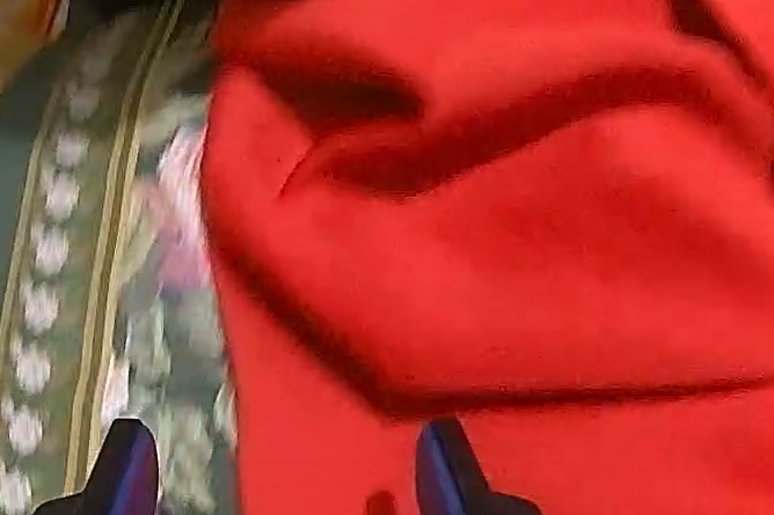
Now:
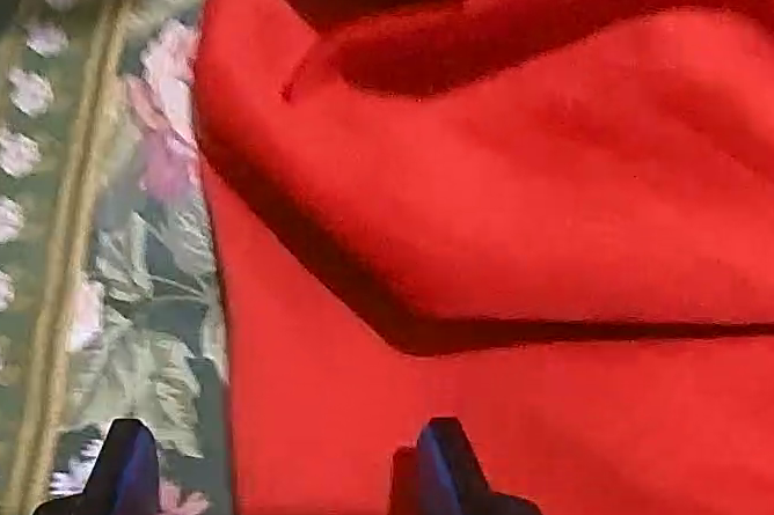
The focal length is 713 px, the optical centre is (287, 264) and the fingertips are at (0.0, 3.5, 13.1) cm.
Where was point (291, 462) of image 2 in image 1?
[288, 511]
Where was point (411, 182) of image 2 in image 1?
[392, 272]
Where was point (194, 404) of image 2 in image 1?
[208, 465]
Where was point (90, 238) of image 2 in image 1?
[117, 325]
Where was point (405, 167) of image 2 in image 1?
[387, 259]
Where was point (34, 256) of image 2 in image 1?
[69, 339]
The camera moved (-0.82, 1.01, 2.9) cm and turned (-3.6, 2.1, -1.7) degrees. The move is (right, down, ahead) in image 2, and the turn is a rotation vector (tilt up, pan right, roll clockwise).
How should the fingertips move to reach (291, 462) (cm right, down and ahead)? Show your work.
Same point in image 1: (288, 511)
Lens distortion: small
Without the rotation = (288, 511) rotated by (3.6, -2.1, 1.7) degrees = (256, 462)
Disparity in x = 256 - 291 = -35 px
Pixels from centre = 256 - 287 = -31 px
Depth = (focal length × move right - pixels from centre × move ahead) / disparity = (713 × (-0.82) - (-31) × 2.9) / (-35) = (-584.66 - (-89.9)) / (-35) = -494.76 / (-35) = 14.1 cm
Right of the camera = (x - centre x) × depth / focal length = (291 - 287) × 14.1 / 713 = 0.1 cm
Down from the camera = (y - centre y) × depth / focal length = (462 - 264) × 14.1 / 713 = 3.9 cm
From the fingertips = (right, down, depth) - fingertips = (0.1, 3.9, 14.1) - (0.0, 3.5, 13.1) = (0.1, 0.4, 1.0) cm
Would closing now pinch that exact spot? maybe
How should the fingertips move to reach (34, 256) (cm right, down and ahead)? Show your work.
Same point in image 1: (69, 339)
Lens distortion: too large to triangulate
Depth ≈ 17.2 cm
Right of the camera ≈ -6.4 cm
Down from the camera ≈ -0.2 cm
From the fingertips = (right, down, depth) - fingertips = (-6.4, -0.2, 17.2) - (0.0, 3.5, 13.1) = (-6.4, -3.7, 4.1) cm
Would closing now pinch that exact spot? no
